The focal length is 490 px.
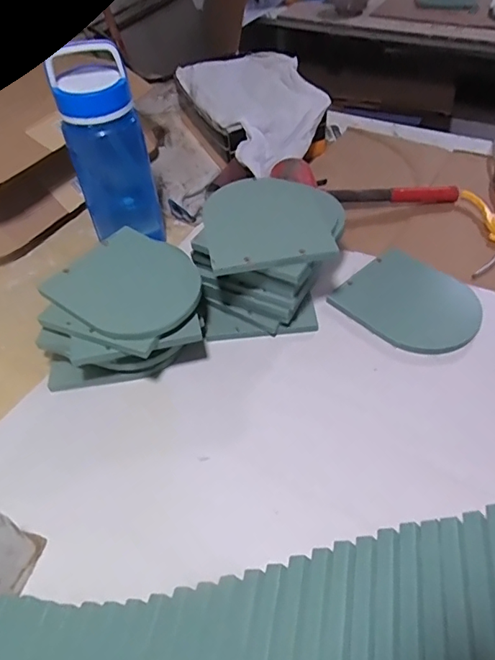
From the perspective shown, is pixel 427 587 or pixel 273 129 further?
pixel 273 129

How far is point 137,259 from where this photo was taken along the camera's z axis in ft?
2.049

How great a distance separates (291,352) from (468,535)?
0.311 meters

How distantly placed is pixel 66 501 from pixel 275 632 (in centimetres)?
29.1

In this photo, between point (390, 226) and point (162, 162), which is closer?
point (390, 226)

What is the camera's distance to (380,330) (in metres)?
0.629

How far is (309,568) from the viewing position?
1.097ft

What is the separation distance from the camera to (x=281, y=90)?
3.152 ft

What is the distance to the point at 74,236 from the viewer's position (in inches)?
32.68

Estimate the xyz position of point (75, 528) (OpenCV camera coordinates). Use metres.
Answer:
(-0.172, 0.198, 0.488)

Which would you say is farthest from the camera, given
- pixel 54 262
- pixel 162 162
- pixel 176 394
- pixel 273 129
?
pixel 162 162

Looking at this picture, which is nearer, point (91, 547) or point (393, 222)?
point (91, 547)

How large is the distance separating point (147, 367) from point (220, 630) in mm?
319

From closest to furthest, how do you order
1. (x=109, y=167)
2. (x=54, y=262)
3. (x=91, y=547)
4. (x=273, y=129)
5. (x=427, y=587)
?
(x=427, y=587), (x=91, y=547), (x=109, y=167), (x=54, y=262), (x=273, y=129)

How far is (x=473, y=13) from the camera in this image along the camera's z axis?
160.4 cm

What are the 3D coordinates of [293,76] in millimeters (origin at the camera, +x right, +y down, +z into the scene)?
(93, -517, 1000)

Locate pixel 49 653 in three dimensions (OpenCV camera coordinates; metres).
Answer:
(-0.123, 0.201, 0.305)

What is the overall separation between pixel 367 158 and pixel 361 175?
2.12 inches

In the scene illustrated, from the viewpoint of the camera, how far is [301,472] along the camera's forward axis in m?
0.509

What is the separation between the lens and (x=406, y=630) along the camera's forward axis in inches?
11.97

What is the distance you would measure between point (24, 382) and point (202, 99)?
0.654 meters

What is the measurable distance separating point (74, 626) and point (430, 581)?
0.233 meters

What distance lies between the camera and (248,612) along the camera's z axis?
318 mm
